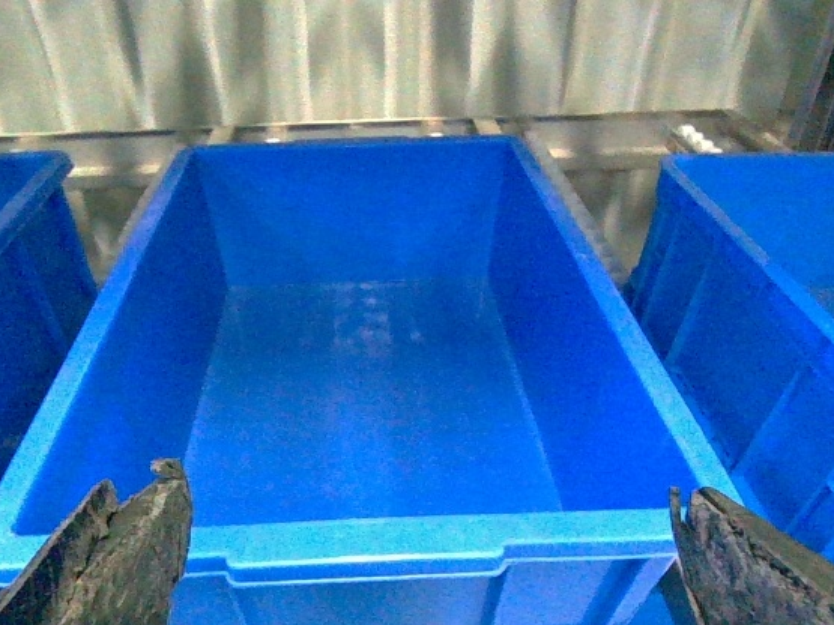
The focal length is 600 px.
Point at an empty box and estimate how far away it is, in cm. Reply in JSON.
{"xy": [353, 544], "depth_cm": 26.1}
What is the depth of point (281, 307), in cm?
69.8
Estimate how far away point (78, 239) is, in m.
0.648
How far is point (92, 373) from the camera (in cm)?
35.6
